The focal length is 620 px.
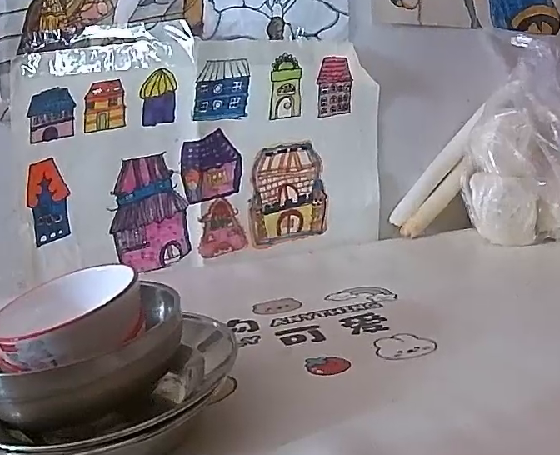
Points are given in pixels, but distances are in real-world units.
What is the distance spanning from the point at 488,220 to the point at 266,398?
36.8 cm

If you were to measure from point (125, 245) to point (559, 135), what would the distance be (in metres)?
0.43

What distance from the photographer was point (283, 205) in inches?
24.84

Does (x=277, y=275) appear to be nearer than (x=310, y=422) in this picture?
No

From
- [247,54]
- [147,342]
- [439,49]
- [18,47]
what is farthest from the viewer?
[439,49]

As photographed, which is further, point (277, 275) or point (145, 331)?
point (277, 275)

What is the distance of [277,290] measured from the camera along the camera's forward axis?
1.747 feet

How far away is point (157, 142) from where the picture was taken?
0.59m

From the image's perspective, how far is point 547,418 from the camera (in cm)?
27.2

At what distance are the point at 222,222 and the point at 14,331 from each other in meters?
0.34

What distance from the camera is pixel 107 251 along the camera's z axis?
593mm

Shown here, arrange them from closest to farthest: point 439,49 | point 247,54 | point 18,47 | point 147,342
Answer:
point 147,342 < point 18,47 < point 247,54 < point 439,49

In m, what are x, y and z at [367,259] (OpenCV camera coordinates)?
(0.084, 0.031, 0.597)

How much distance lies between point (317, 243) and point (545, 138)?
0.25m

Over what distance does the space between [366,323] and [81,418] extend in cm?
22.6

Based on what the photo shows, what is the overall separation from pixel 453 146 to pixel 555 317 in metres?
0.29

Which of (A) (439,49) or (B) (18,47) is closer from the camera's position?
(B) (18,47)

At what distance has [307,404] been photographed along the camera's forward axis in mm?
323

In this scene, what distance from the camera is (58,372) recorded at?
26.3 centimetres

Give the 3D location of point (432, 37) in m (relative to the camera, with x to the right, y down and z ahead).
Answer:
(0.158, -0.210, 0.641)

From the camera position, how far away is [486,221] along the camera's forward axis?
61.2cm

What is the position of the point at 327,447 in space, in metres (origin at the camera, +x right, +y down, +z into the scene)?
(0.020, 0.102, 0.276)

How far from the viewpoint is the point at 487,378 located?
0.33m
